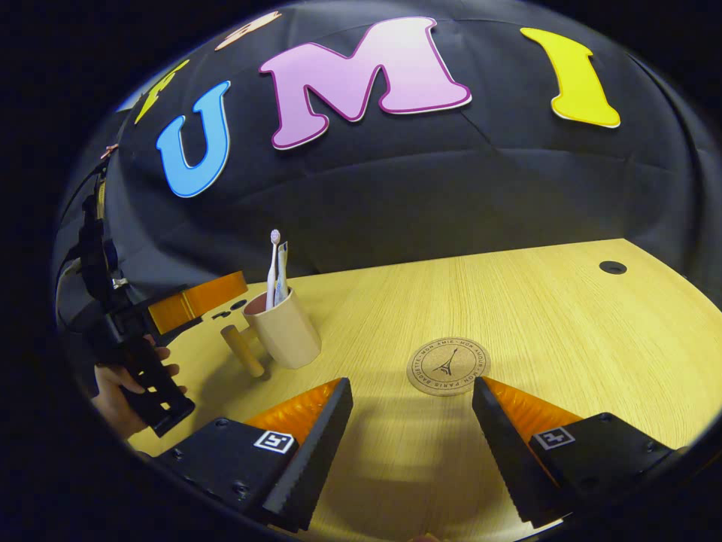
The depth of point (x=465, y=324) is 28 cm.
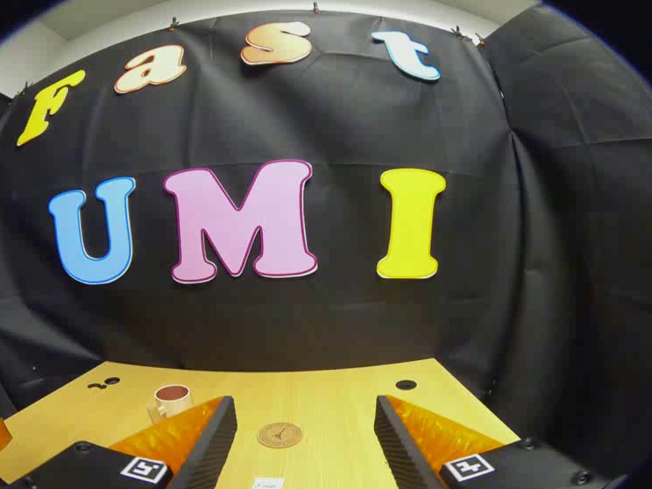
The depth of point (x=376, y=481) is 28 cm.
